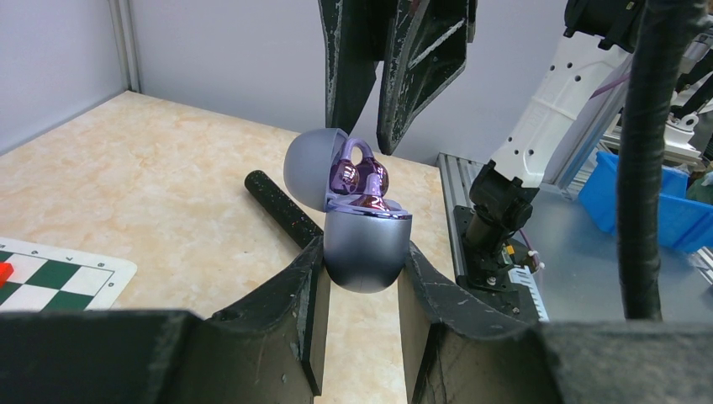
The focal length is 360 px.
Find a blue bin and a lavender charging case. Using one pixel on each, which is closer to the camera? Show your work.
Blue bin: at (684, 215), depth ≈ 69.2 cm
Lavender charging case: at (367, 231), depth ≈ 10.5 cm
Compare the depths: 10.5 < 69.2
Closer: lavender charging case
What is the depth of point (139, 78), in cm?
83.1
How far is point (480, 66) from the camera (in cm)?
74.9
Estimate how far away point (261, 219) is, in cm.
55.4
